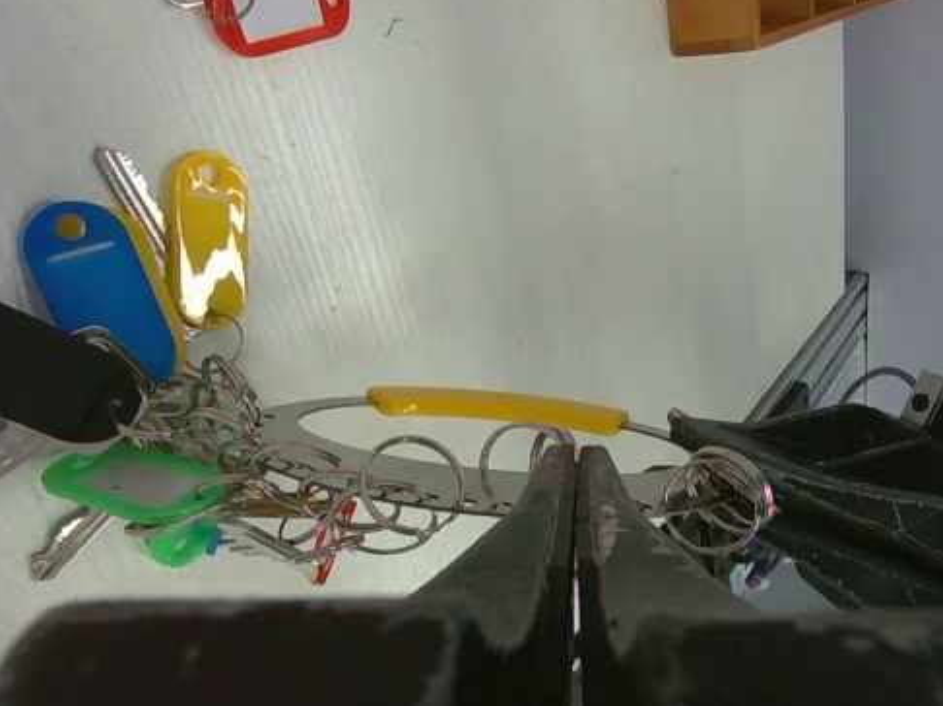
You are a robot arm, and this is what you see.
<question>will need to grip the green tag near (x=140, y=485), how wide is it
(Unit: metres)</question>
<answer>0.016 m</answer>
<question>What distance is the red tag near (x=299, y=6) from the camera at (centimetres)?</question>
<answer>22.3 cm</answer>
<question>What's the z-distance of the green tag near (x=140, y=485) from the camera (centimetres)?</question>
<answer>17.2 cm</answer>
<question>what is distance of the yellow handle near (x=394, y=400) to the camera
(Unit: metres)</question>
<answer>0.216 m</answer>
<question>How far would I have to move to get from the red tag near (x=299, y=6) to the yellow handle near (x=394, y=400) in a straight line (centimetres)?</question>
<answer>12.1 cm</answer>
